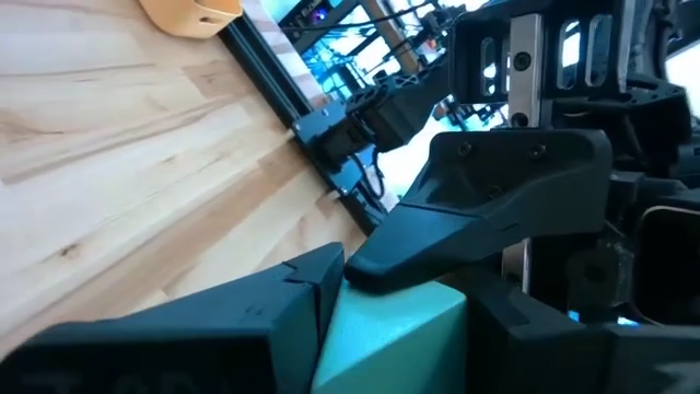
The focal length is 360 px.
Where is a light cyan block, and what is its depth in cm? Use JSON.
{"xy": [395, 346], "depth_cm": 6.6}
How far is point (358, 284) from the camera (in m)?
0.087
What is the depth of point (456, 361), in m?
0.075
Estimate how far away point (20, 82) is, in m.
0.258
